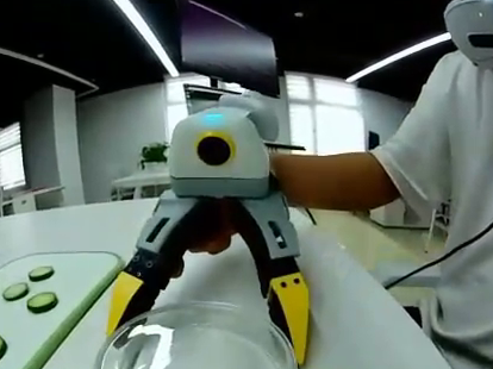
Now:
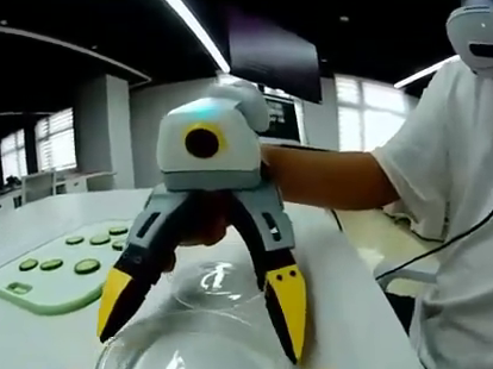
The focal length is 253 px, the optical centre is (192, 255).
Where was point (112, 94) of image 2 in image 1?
[59, 105]
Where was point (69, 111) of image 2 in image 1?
[17, 125]
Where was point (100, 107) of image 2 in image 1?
[47, 120]
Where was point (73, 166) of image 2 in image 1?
[22, 182]
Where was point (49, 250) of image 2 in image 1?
out of view
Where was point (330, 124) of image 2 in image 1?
[281, 122]
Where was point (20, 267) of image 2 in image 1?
out of view
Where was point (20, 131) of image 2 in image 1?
out of view
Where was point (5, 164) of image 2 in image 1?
out of view
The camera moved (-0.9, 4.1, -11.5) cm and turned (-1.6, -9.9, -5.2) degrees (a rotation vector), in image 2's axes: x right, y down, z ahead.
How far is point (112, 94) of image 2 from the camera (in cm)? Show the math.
Match in image 1: (59, 105)
Lens distortion: too large to triangulate
Depth by eye: about 372.3 cm
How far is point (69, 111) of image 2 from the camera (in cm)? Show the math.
Match in image 1: (17, 125)
Lens distortion: too large to triangulate
Depth by eye: about 404.9 cm
